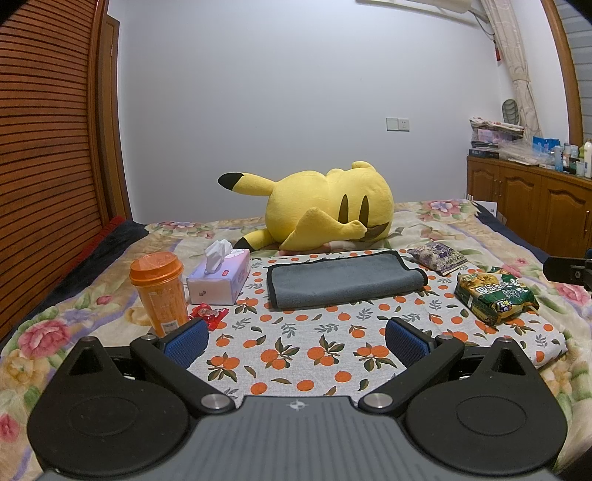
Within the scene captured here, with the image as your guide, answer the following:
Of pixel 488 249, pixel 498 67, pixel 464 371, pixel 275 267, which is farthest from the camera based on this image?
pixel 498 67

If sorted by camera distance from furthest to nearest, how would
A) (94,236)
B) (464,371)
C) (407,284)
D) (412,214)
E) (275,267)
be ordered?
(412,214), (94,236), (275,267), (407,284), (464,371)

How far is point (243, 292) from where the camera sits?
21.56 inches

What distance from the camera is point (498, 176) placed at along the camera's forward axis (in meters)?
1.417

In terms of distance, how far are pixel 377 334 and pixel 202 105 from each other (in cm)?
181.3

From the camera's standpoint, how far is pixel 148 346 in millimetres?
84

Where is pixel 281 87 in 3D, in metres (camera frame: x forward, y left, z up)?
(1.570, 0.113, 1.115)

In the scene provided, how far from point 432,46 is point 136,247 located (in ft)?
7.450

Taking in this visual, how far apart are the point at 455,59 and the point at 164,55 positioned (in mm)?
2173

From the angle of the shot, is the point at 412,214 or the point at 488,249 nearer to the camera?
the point at 488,249

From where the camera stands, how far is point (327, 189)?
0.787m

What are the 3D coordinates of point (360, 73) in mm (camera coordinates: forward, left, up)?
(1539, -422, 1249)

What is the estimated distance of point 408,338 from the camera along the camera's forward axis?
0.363ft

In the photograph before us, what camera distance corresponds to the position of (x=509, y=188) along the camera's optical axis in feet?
4.338

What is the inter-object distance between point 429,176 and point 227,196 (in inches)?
57.57

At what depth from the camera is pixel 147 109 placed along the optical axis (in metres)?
1.549

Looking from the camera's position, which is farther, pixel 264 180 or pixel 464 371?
pixel 264 180

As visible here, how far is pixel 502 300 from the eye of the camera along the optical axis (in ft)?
1.212

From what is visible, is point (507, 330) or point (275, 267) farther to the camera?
point (275, 267)

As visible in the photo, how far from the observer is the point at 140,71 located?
1.428 metres

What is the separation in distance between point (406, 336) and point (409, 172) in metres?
1.950

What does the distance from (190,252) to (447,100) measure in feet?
6.580

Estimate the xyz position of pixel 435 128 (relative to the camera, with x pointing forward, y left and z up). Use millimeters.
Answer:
(1676, -1001, 933)
